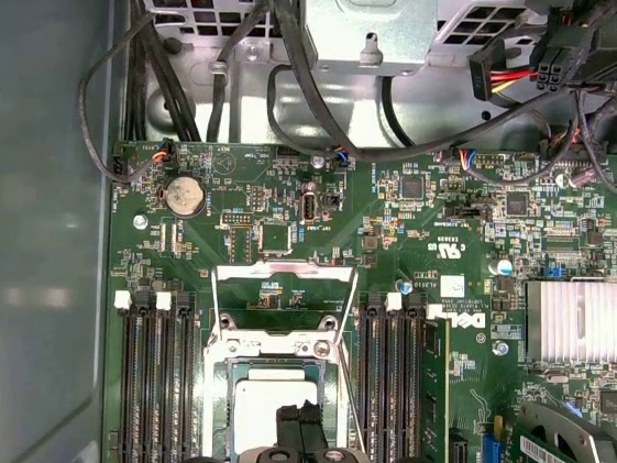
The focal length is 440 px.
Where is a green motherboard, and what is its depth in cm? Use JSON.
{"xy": [437, 250], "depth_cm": 23.5}
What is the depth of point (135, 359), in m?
0.23
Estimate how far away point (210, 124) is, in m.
0.25
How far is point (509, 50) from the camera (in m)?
0.25
